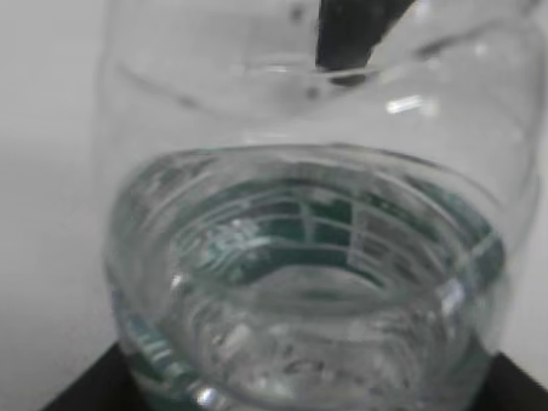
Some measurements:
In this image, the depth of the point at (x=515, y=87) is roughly 355 mm.
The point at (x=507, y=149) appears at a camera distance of 296 mm.
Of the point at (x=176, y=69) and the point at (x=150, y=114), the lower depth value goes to the point at (x=150, y=114).
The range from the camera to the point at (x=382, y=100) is 338 mm.
